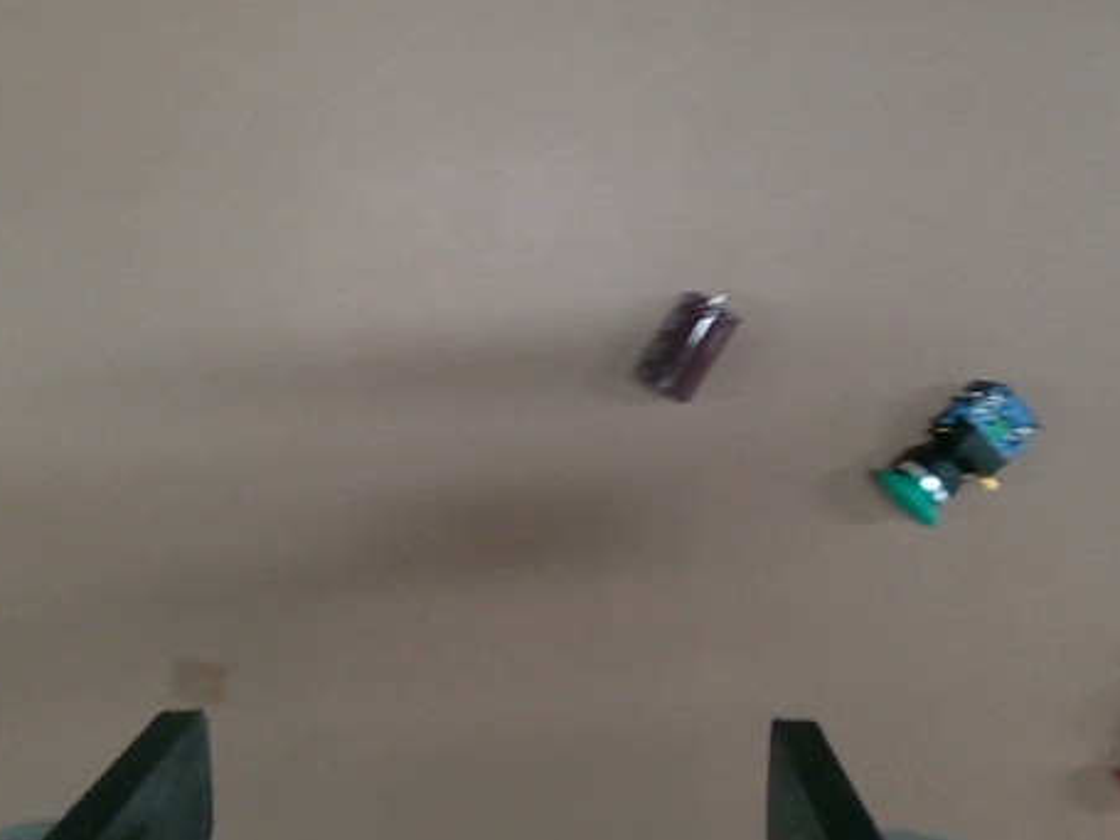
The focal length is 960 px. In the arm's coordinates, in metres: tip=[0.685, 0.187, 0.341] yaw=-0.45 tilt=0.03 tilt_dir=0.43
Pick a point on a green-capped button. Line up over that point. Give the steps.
Green-capped button: at (944, 461)
Where the gripper would land: (522, 442)
Error right in the image ≈ 0.216 m
Error up in the image ≈ -0.011 m
Image right, in the arm's axes = (cos(yaw), sin(yaw)) = (cos(-0.45), sin(-0.45)) = (0.900, -0.435)
Image up, in the arm's axes = (-sin(yaw), cos(yaw)) = (0.435, 0.900)
Move = error right · image right + error up · image up = 0.216 · (0.900, -0.435) + (-0.011) · (0.435, 0.900) = (0.190, -0.104) m
Goal = tip + move = (0.685, 0.187) + (0.190, -0.104) = (0.875, 0.083) m
Distance to move = √(0.190² + (-0.104)²) = 0.217 m
Lined up before the move (within 0.02 m)? 0.217 ≥ 0.02, so no
